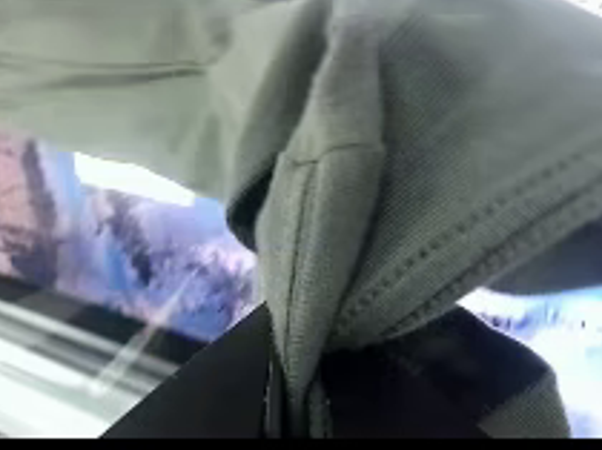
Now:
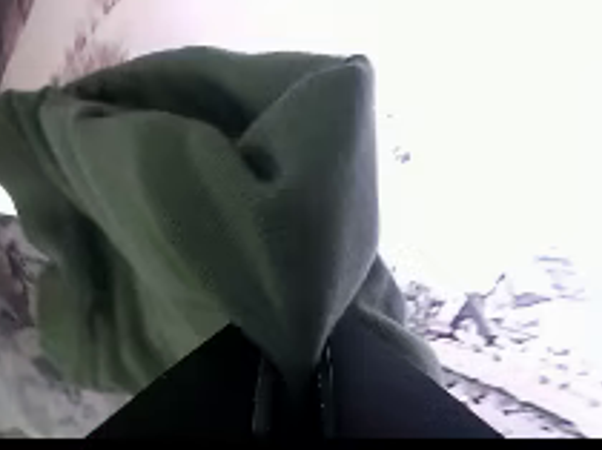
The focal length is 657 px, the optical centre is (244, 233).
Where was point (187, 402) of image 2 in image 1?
on the gripper
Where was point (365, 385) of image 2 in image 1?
on the gripper
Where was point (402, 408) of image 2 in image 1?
on the gripper
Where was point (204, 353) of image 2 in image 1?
on the gripper
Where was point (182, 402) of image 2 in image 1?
on the gripper
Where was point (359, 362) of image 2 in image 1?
on the gripper
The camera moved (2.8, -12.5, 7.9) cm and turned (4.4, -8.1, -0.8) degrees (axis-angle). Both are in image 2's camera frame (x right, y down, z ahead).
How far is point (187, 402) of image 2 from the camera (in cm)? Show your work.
Same point in image 1: it moves with the camera, so can't triangulate
Estimated depth ≈ 10.6 cm
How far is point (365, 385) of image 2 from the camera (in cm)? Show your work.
Same point in image 1: it moves with the camera, so can't triangulate
Estimated depth ≈ 11.2 cm
